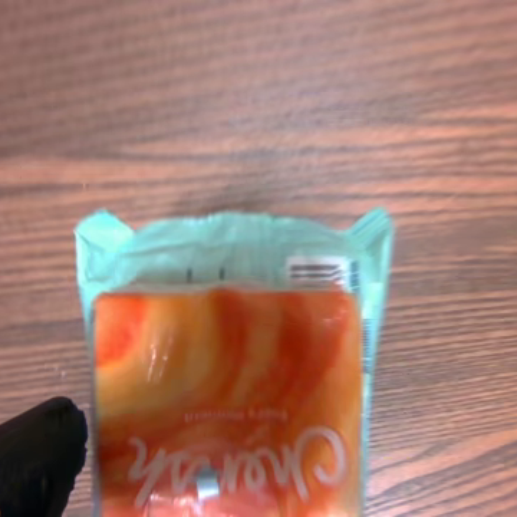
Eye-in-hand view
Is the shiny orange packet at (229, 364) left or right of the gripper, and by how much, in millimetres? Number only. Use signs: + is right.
-17
